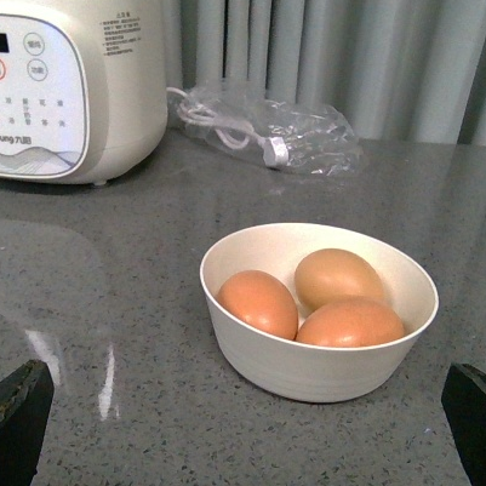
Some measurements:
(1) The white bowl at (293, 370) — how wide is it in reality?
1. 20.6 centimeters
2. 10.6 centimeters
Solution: 2. 10.6 centimeters
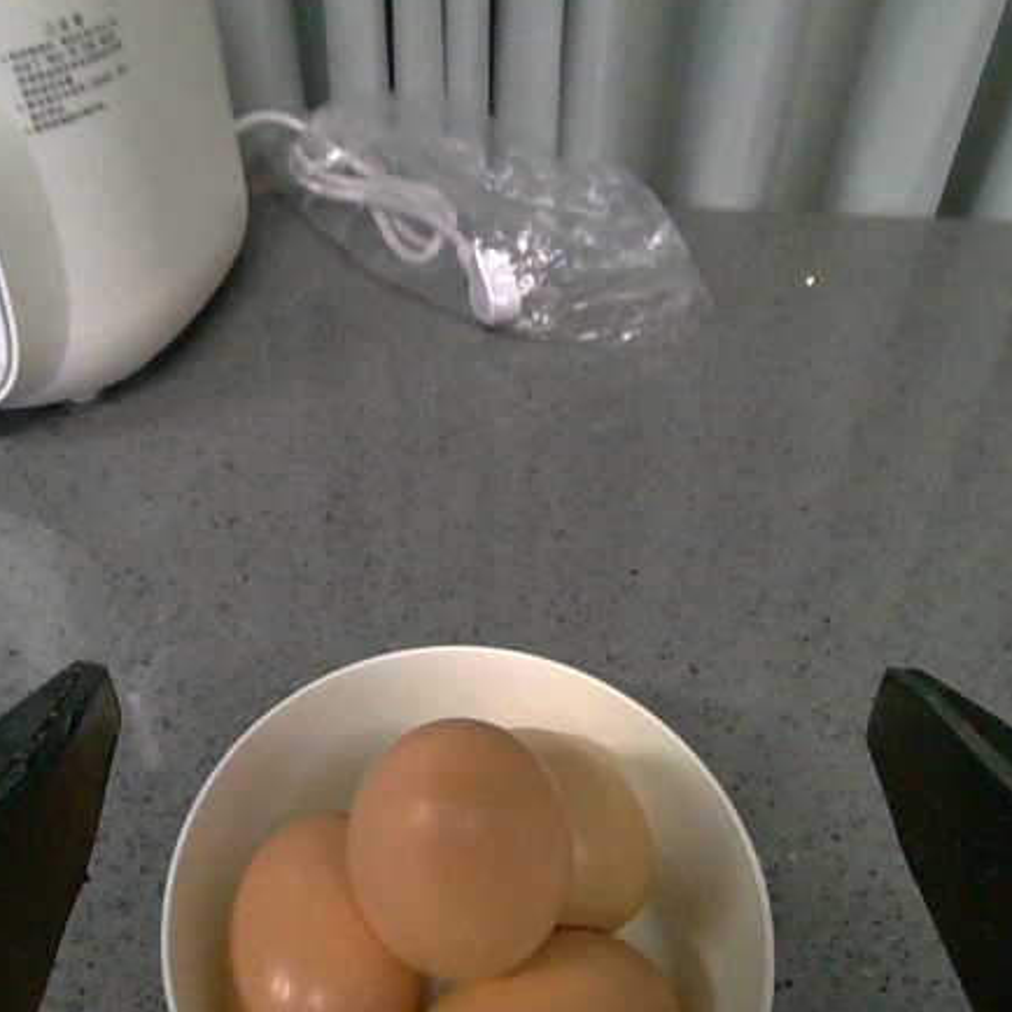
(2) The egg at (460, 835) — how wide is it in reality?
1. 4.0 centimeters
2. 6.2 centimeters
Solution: 1. 4.0 centimeters
